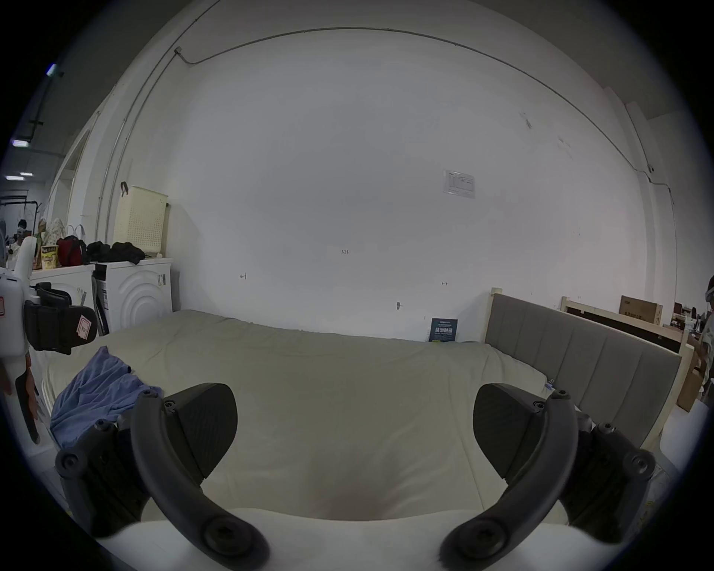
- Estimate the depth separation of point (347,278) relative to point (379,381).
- Roughly 0.52 m.
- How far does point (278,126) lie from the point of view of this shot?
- The camera is 1.13 m from point (278,126).
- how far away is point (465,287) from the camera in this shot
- Depth: 1.22 m.
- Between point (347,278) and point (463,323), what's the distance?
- That's roughly 0.80 m.
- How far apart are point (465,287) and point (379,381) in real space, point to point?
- roughly 0.85 m
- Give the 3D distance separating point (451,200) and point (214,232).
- Close to 1.59 m.
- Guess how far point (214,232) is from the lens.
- About 1.22 m.
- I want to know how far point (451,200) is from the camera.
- 1.17 m from the camera.
